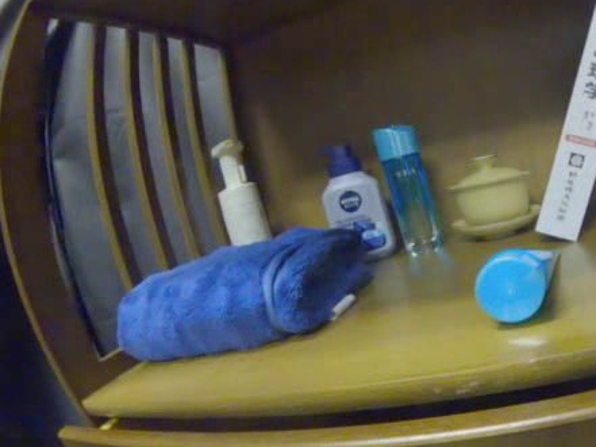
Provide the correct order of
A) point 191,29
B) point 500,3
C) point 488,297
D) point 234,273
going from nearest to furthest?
point 488,297, point 234,273, point 500,3, point 191,29

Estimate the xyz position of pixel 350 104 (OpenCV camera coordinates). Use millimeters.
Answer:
(51, -159, 510)

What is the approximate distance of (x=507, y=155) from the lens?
0.438m

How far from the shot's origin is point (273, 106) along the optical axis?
1.814ft

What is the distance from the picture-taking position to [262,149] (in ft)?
1.859

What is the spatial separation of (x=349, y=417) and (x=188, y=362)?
159 mm

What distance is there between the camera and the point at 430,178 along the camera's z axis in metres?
0.480

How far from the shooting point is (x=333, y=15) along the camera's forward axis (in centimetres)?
50.7

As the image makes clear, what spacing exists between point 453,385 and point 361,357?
6.0 centimetres

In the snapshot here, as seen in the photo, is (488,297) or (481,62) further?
(481,62)

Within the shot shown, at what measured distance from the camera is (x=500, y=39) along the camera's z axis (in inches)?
16.72

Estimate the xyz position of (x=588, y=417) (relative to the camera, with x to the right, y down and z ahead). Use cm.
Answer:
(7.9, 6.5, 9.5)

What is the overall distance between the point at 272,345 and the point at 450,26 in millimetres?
424

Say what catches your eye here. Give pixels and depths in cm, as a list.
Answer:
- lidded cup [493,193]: 35.7 cm
- pump bottle [241,193]: 48.2 cm
- tall blue bottle [411,189]: 41.1 cm
- blue tube [515,284]: 16.3 cm
- small white bottle [352,199]: 45.2 cm
- folded blue towel [241,296]: 26.2 cm

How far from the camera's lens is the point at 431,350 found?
177mm

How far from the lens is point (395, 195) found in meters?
0.419

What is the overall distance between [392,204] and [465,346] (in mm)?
272

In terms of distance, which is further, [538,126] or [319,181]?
[319,181]
